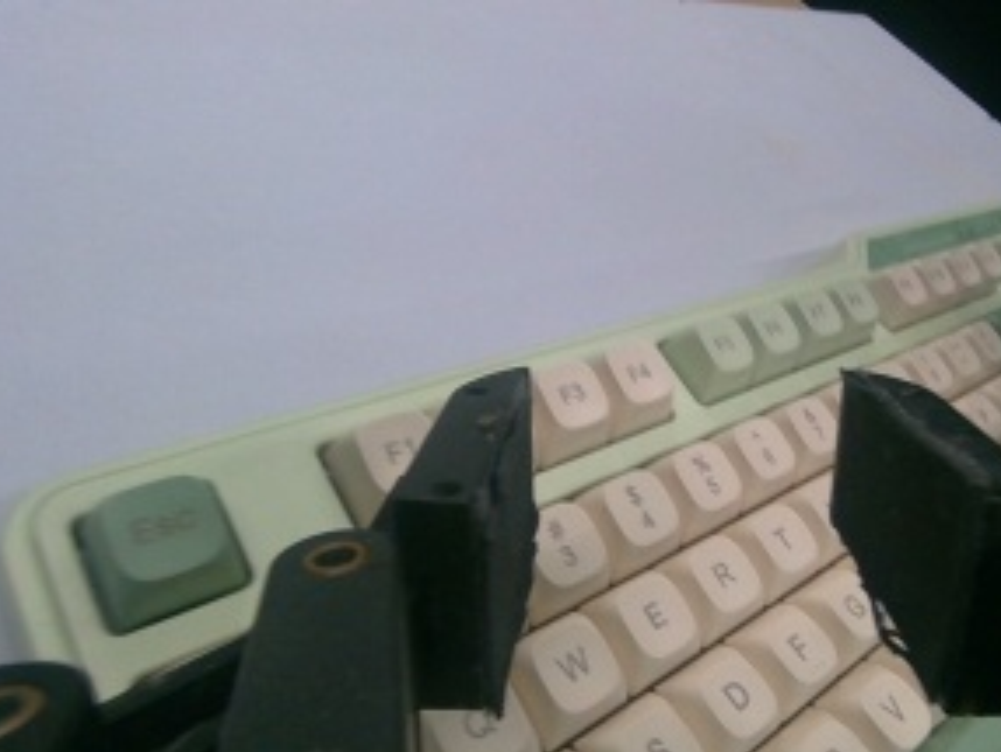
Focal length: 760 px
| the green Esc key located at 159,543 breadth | 0.020 meters |
